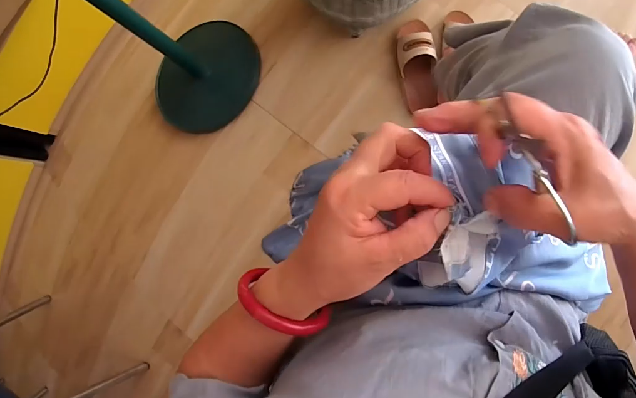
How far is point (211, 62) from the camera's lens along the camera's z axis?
893mm

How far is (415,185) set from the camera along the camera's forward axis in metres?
0.21

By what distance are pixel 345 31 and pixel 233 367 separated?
2.644ft

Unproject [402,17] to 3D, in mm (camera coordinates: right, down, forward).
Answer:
(196, -457, 871)

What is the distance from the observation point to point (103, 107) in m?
1.01

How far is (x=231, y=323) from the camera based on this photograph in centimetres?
30.6

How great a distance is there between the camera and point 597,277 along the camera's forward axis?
32.6 cm

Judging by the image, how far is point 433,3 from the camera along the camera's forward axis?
2.779 ft

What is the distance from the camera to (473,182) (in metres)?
0.25

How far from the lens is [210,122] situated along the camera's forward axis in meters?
0.93

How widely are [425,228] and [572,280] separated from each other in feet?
0.73

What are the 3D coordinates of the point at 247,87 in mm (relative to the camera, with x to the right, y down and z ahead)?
(-183, -277, 924)

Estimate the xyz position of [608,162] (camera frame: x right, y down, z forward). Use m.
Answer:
(0.149, -0.021, 0.156)

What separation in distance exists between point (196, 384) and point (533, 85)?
382 mm

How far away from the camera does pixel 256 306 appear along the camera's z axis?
0.27m

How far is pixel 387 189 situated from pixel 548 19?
0.28 metres
